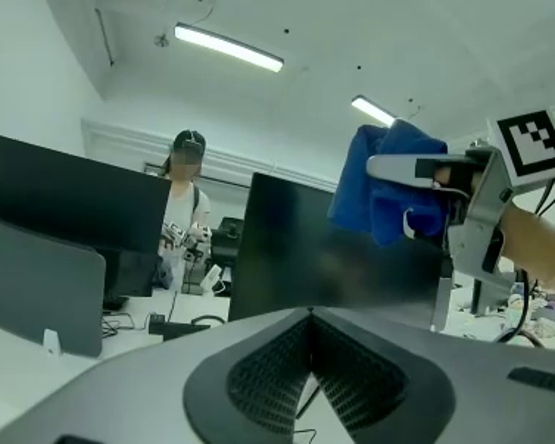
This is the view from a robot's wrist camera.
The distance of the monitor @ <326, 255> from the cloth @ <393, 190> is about 0.25 meters.
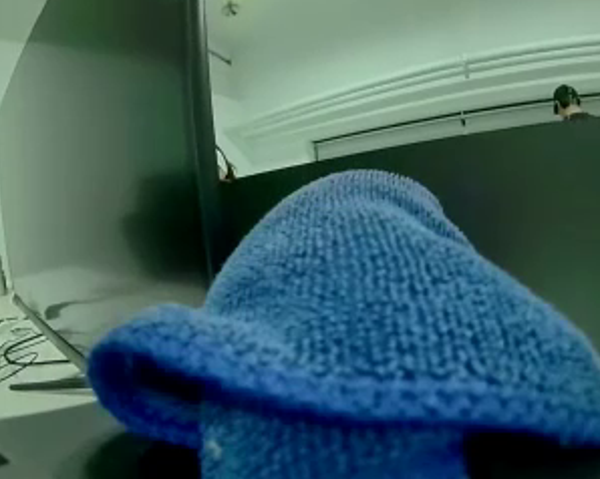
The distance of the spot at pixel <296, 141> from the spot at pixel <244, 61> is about 1.37 meters.
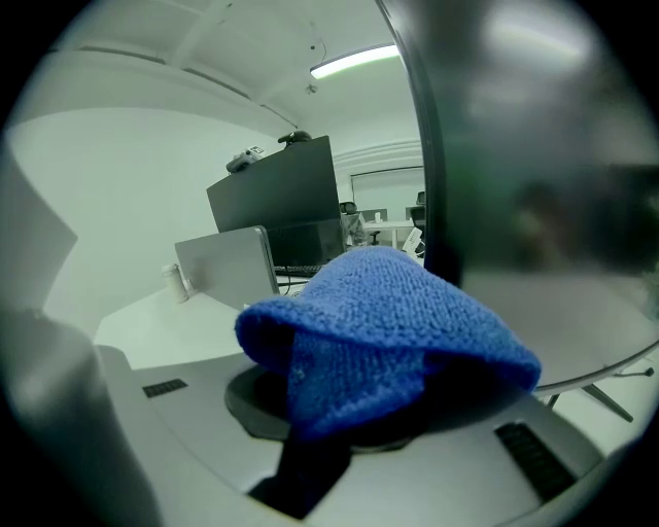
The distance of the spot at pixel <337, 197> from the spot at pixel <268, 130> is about 3.09 meters.
